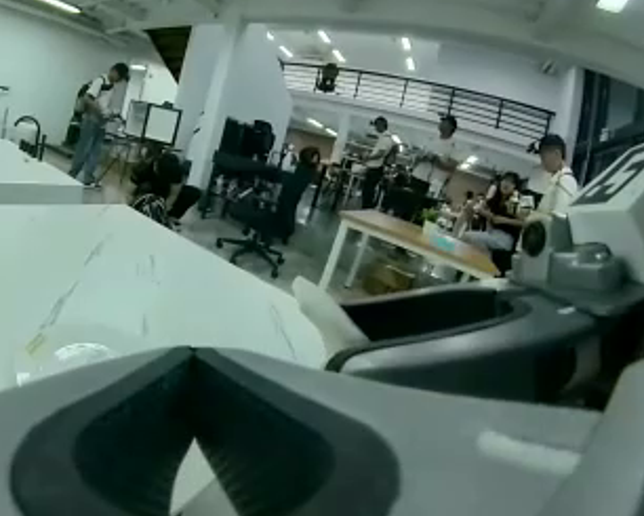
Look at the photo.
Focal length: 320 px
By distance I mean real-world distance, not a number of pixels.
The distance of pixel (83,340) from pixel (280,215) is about 8.6 ft.
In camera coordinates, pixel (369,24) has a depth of 9.7 ft.
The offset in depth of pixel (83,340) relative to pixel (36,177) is -3.0 ft.
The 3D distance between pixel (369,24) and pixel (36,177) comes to 11.3 ft.
